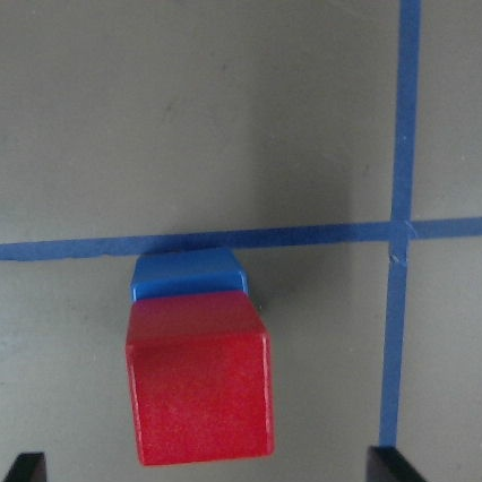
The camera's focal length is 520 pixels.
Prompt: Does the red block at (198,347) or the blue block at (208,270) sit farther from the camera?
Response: the blue block

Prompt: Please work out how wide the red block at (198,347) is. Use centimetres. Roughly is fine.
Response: approximately 5 cm

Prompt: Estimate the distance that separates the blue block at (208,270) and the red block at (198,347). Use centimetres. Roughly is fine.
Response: approximately 5 cm

